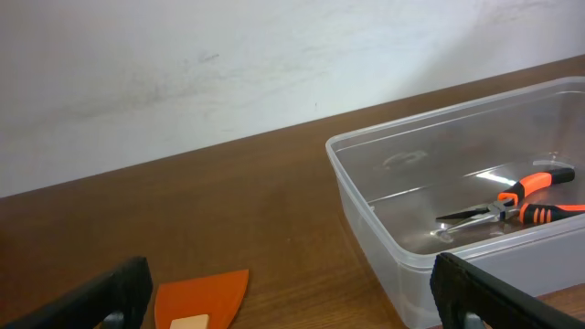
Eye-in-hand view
> Give me the depth of the pliers at (x=488, y=213).
31.4 cm
> What's the planar correction from the current tool axis to the orange scraper at (x=210, y=295)?
8.1 cm to the left and 17.1 cm down
> does the handle at (x=541, y=179) fall within 60 cm of gripper tips
Return a boolean.
true
> What lateral correction lines the TCP up with the pliers at (x=488, y=213)?
20.8 cm to the right
> What forward advance puts the fingertips level with the orange scraper at (x=210, y=295)?
13.4 cm
